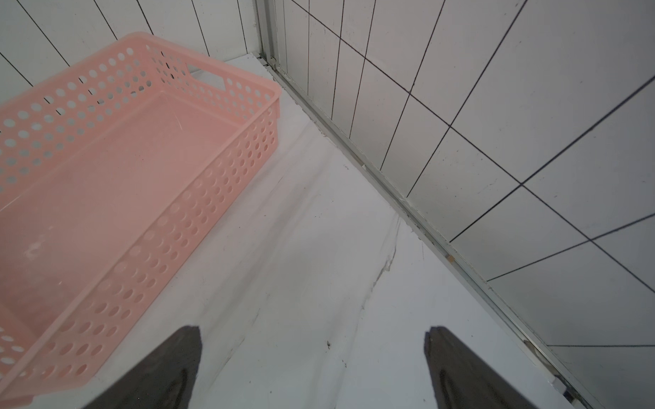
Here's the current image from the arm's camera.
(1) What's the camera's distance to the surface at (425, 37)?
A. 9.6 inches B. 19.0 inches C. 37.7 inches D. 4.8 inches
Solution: A. 9.6 inches
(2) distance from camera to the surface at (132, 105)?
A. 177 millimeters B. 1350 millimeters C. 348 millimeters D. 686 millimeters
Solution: C. 348 millimeters
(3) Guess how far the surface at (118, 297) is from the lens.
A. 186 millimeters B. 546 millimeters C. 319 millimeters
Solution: A. 186 millimeters
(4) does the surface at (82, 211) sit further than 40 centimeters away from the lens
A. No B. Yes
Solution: A. No
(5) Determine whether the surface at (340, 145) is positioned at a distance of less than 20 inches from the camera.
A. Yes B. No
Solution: A. Yes
